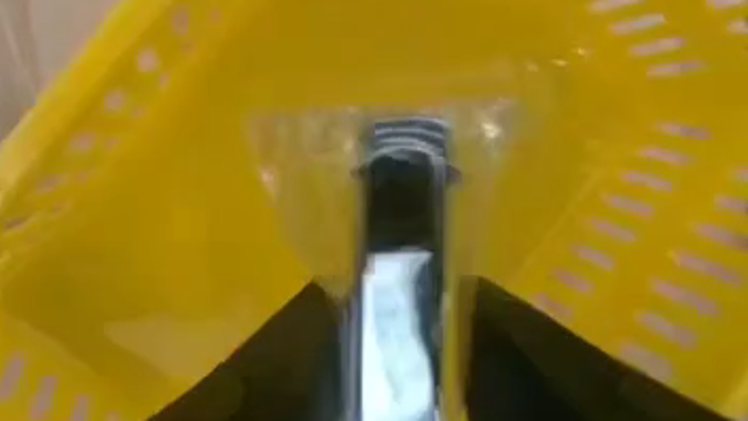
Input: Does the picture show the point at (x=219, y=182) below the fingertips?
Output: no
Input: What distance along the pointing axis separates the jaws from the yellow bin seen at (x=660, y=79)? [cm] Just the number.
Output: 5.2
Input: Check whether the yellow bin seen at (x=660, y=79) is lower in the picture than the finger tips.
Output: no
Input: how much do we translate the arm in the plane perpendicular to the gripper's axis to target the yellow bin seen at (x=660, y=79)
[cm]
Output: 5.8 to the right, then 2.7 up
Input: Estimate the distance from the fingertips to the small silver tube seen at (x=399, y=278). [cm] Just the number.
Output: 2.0
